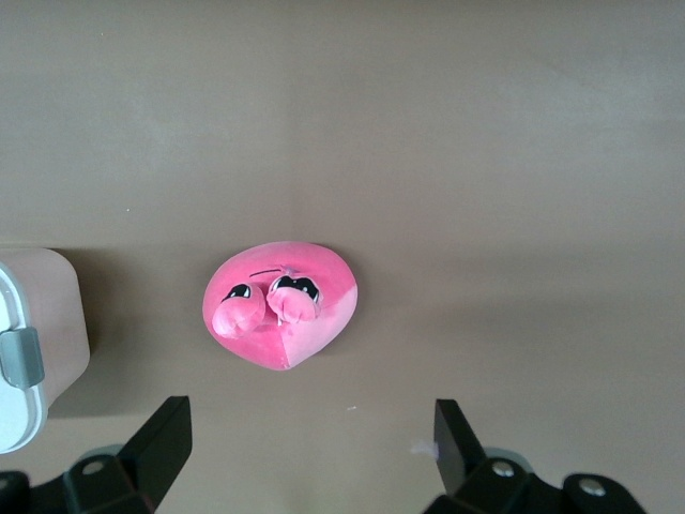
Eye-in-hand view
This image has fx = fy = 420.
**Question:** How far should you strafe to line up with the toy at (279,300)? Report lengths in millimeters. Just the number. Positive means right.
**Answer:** -50

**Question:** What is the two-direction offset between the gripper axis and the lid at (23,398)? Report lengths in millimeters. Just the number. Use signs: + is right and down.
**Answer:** [-335, 124]

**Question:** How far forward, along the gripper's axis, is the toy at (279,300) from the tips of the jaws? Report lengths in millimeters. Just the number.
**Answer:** 239

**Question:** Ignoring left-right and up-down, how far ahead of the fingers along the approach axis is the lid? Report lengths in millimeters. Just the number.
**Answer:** 271

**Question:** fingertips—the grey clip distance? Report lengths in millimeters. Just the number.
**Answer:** 425

